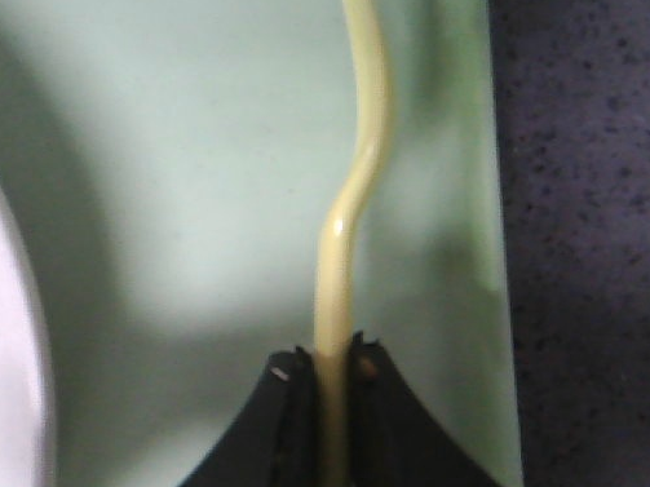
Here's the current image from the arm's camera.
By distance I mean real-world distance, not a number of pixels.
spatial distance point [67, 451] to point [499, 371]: 9.7 cm
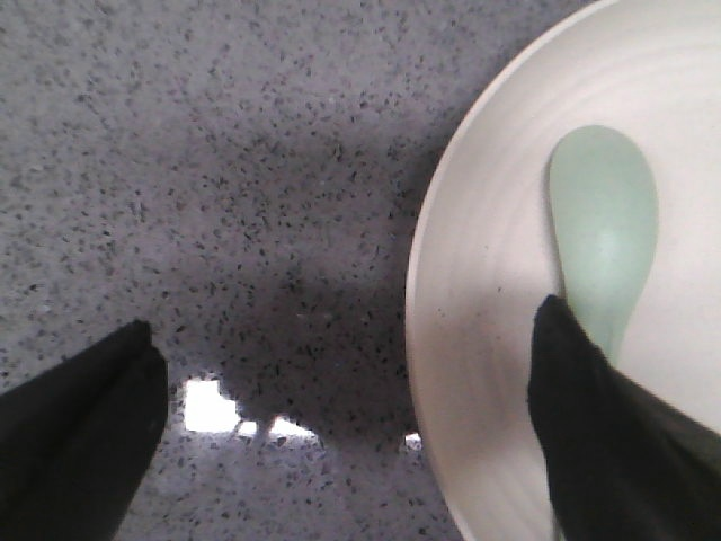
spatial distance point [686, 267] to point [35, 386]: 19.4 cm
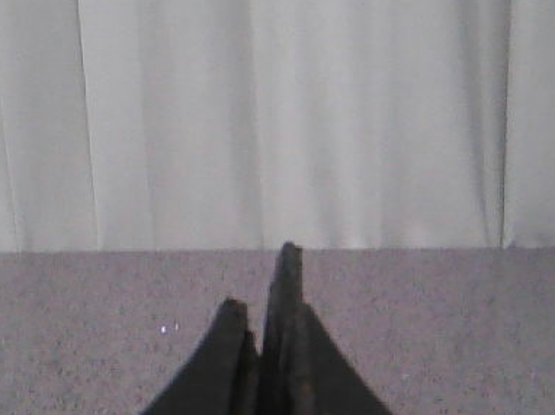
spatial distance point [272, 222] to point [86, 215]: 20.4 cm
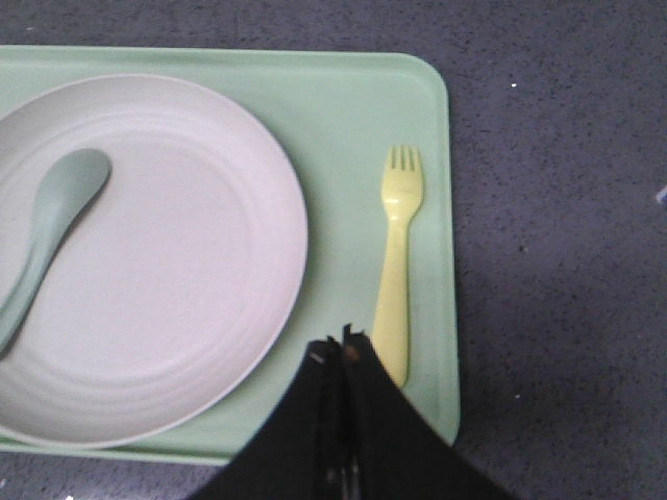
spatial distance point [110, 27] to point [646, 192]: 39.1 cm
